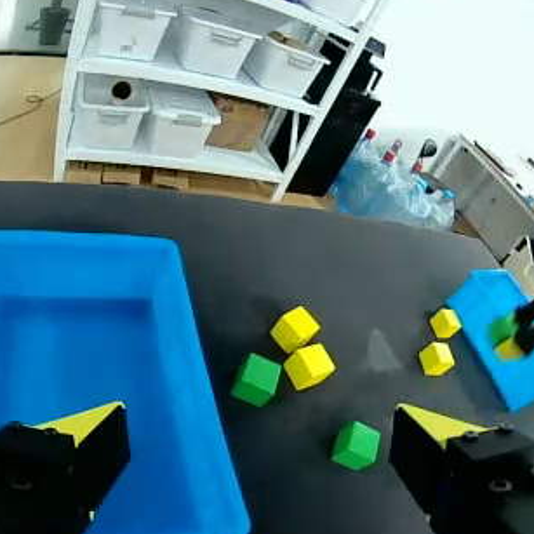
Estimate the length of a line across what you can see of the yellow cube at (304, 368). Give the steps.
Actual size ≈ 4.2 cm
Edge pixels: (288, 377), (328, 355)
Size in pixels = √((328 - 288)² + (377 - 355)²) = 46 px
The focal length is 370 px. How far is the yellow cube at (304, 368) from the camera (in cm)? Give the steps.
Distance = focal length × actual size / size in pixels = 370 × 4.2 / 46 = 33.8 cm
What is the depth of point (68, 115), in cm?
119.8
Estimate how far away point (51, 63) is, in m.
2.057
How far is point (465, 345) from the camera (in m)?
0.491
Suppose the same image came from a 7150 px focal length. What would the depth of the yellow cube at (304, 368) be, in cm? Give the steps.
Distance = focal length × actual size / size in pixels = 7150 × 4.2 / 46 = 652.8 cm
